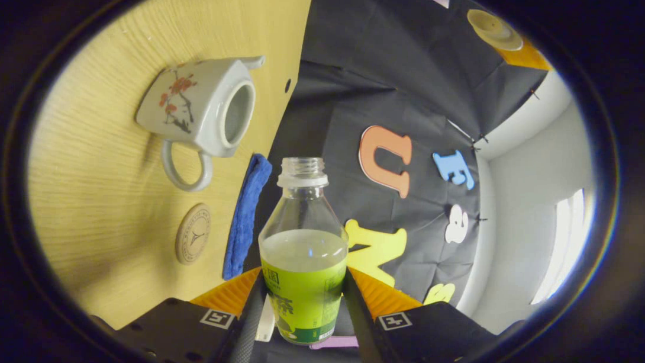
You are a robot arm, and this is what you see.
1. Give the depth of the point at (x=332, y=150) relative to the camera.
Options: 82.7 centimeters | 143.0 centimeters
82.7 centimeters
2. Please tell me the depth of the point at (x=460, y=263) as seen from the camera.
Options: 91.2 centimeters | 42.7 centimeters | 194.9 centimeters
91.2 centimeters
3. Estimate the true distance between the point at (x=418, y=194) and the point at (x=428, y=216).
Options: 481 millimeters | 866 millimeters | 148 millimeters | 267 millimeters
148 millimeters
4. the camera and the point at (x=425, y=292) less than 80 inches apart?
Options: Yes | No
Yes
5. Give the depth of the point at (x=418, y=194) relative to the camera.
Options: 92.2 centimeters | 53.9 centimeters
92.2 centimeters
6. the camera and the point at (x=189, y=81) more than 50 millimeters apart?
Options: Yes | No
Yes
